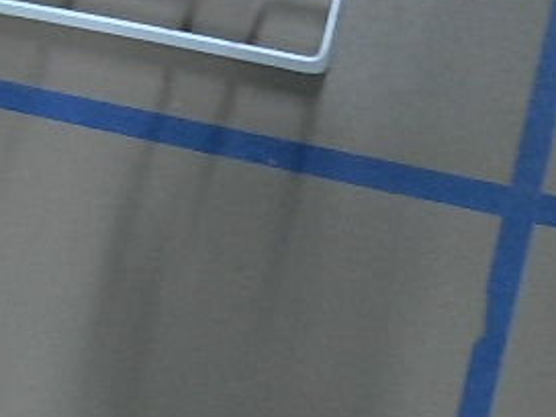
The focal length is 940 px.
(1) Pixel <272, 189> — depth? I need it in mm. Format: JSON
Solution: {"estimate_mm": 317}
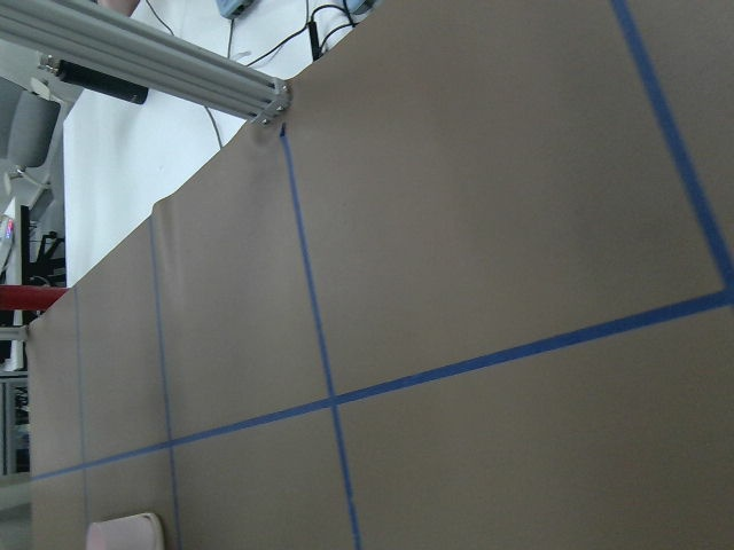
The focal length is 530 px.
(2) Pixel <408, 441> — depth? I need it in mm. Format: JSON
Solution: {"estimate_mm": 506}
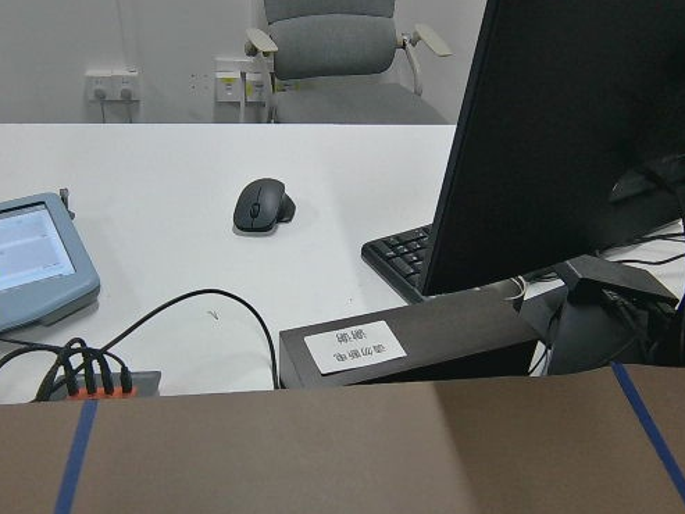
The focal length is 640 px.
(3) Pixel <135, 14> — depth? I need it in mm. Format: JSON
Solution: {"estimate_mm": 2118}
